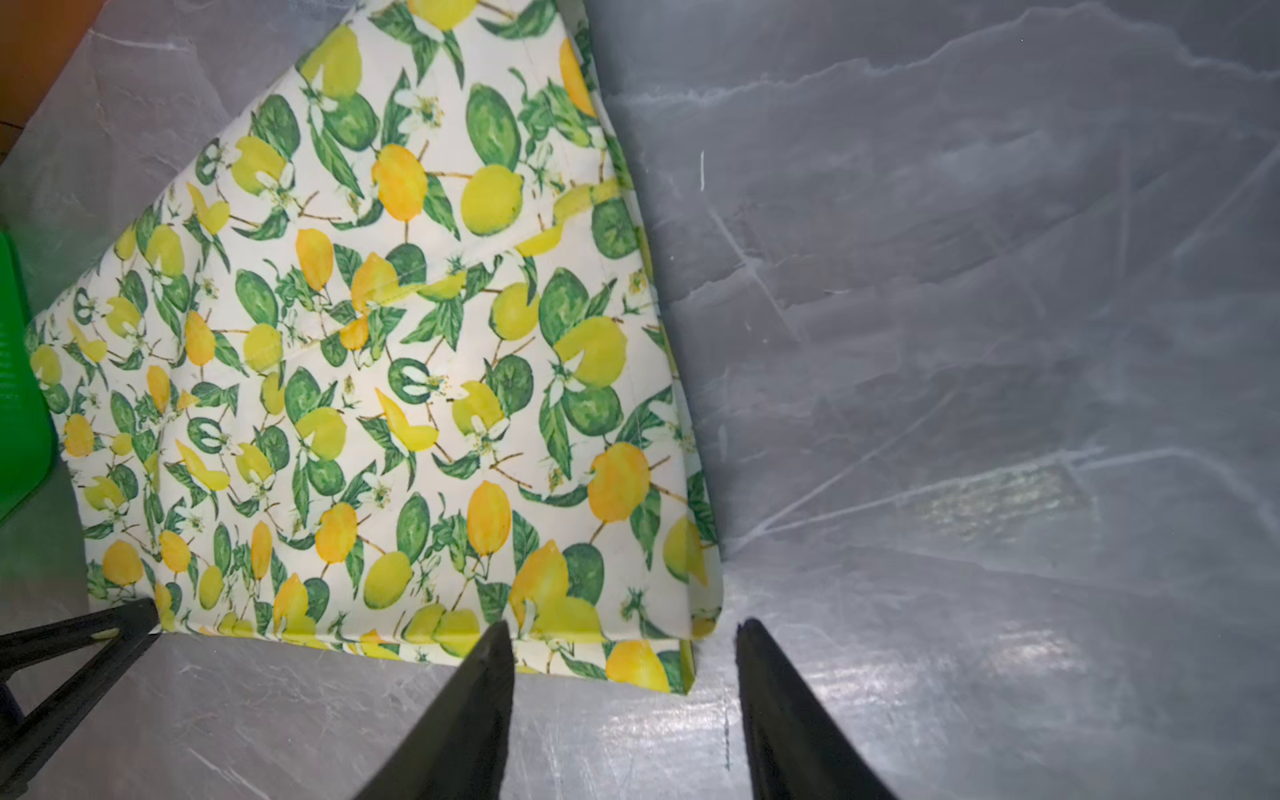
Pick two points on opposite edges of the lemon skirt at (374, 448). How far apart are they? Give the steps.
Real size ~ 22.2 cm
Opposite edges: (283, 75), (426, 662)
Apparent size = sqrt((426 - 283)**2 + (662 - 75)**2) = 604 px
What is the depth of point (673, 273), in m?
0.152
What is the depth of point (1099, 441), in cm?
11.2
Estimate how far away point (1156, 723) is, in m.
0.110
